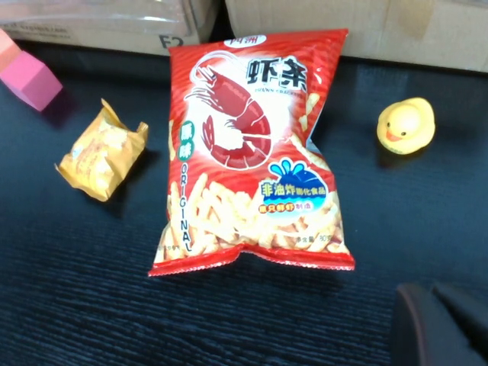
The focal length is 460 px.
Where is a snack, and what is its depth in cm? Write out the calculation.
Position in the image: (99, 162)
Edge pixels: (81, 135), (129, 169)
Apparent size = √((129 − 81)² + (169 − 135)²) = 59 px
Actual size ≈ 5.4 cm
Depth = focal length × actual size / apparent size = 460 × 5.4 / 59 = 42.1 cm
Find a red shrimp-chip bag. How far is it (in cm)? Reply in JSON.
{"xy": [252, 184], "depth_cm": 34.8}
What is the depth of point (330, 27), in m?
0.436
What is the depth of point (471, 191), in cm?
39.6
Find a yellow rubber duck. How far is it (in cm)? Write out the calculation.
Position in the image: (406, 130)
Edge pixels: (398, 102), (414, 151)
Apparent size = √((414 − 398)² + (151 − 102)²) = 52 px
Actual size ≈ 4.5 cm
Depth = focal length × actual size / apparent size = 460 × 4.5 / 52 = 39.8 cm
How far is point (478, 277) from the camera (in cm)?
36.7
